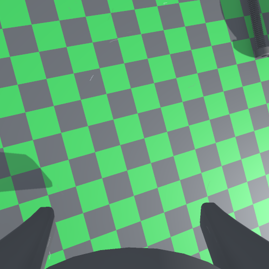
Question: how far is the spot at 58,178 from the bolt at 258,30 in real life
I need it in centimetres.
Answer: 14.9

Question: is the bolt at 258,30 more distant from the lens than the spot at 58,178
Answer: Yes

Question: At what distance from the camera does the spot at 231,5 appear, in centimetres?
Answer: 19.3

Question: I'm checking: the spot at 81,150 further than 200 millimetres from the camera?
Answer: No

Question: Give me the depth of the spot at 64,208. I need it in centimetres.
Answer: 15.4

